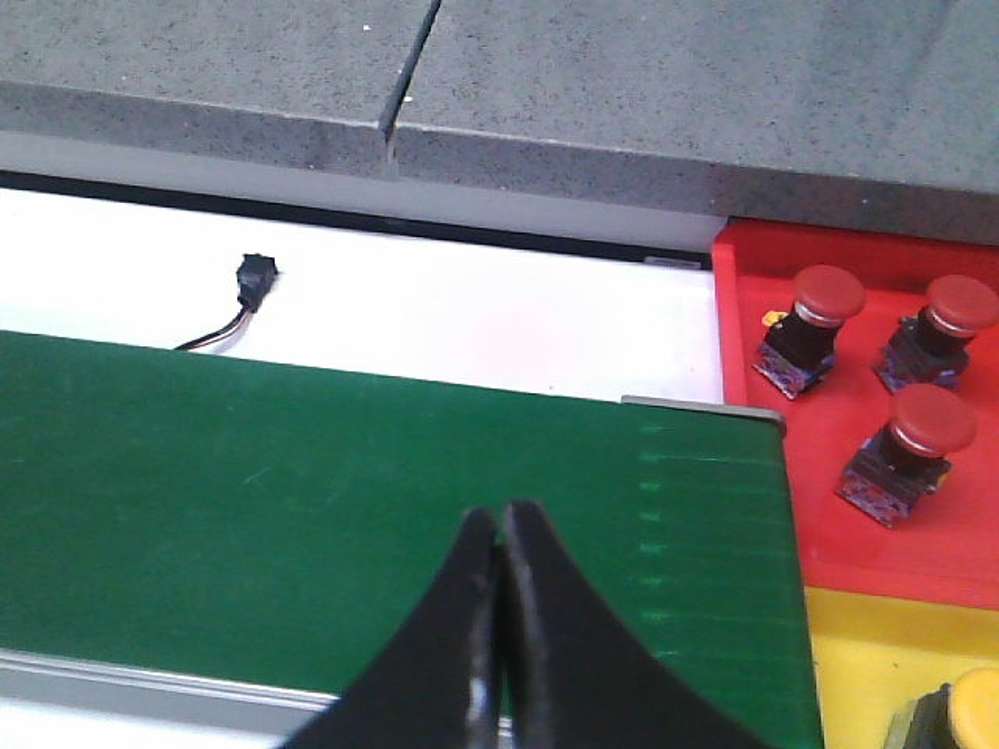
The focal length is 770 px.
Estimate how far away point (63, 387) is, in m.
0.36
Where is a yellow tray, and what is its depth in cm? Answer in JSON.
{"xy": [885, 651], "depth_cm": 36.7}
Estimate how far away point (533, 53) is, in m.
0.52
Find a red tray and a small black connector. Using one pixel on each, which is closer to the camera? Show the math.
Red tray: at (938, 557), depth ~ 39.6 cm
Small black connector: at (258, 272), depth ~ 49.4 cm
Comparison: 39.6 < 49.4
Closer to the camera: red tray
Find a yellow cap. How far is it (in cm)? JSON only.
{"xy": [976, 690], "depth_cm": 24.5}
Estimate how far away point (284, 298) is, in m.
0.50
